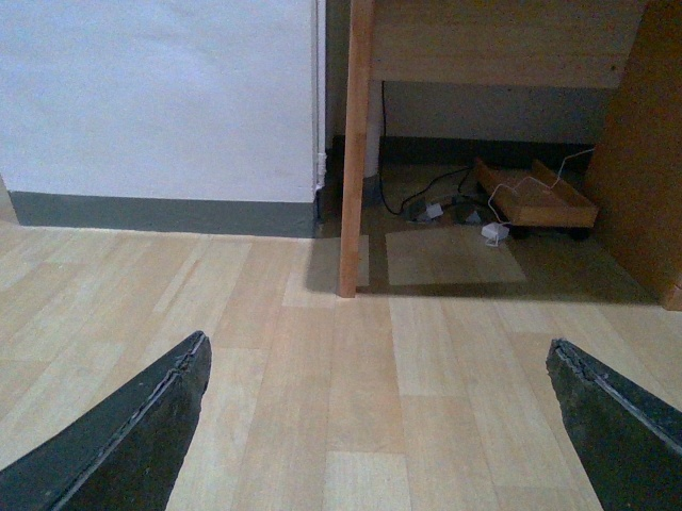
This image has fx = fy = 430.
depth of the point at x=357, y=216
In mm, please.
~926 mm

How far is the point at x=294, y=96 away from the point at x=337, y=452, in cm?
~82.6 cm

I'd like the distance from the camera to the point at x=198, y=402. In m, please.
~0.094 m

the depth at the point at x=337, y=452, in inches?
~25.6 in

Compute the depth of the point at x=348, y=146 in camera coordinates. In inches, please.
~33.4 in

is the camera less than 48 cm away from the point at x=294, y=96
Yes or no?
no

